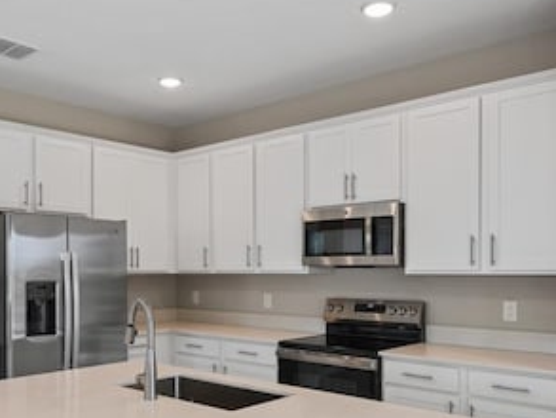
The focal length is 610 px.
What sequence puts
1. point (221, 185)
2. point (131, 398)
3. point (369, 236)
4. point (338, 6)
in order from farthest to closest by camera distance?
point (221, 185) → point (369, 236) → point (338, 6) → point (131, 398)

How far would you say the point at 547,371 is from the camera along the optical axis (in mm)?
2919

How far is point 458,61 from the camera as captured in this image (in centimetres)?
406

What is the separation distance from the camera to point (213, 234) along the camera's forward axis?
16.0 feet

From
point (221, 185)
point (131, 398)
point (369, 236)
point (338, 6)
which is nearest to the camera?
point (131, 398)

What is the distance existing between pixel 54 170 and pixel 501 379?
3.22 metres

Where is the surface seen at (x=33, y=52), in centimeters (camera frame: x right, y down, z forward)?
(-152, -95, 377)

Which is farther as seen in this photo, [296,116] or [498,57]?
[296,116]

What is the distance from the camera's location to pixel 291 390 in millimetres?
2375

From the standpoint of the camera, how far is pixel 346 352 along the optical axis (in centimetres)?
359

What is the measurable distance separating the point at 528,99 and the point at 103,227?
2.71m

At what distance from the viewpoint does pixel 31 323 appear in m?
3.63

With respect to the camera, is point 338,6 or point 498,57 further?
point 498,57

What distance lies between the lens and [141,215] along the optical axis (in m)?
4.90

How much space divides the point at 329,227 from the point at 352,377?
1056 millimetres

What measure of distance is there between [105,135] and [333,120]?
206 centimetres

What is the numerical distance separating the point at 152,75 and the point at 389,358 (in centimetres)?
246

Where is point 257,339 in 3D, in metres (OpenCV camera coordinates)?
(-0.15, 0.91, 4.16)

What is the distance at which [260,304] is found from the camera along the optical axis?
16.3ft

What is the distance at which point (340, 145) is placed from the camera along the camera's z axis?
416 centimetres

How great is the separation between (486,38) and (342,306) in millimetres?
1904

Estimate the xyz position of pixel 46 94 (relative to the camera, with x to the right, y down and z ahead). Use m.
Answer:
(-1.77, -0.86, 4.63)

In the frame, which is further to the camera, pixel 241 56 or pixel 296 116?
pixel 296 116
